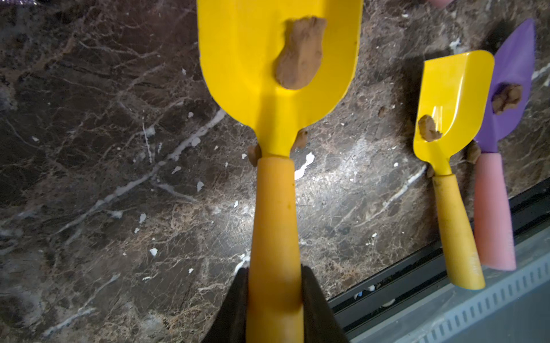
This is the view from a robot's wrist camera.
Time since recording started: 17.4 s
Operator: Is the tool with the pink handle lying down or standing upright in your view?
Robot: It is lying down on the surface.
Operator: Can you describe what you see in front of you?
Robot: I see a yellow hand tool with an orange-yellow handle held up close, above a dark brown stone-patterned surface with pale veins. To the right lie a smaller yellow tool and a purple one with a pink handle. A dark track and a grey edge run across the lower right corner.
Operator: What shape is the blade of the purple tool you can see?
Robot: Narrow and pointed
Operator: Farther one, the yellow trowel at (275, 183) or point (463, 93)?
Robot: Between the yellow trowel at (275, 183) and point (463, 93), the greater distance from the camera belongs to point (463, 93).
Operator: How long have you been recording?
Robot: 17.4 seconds
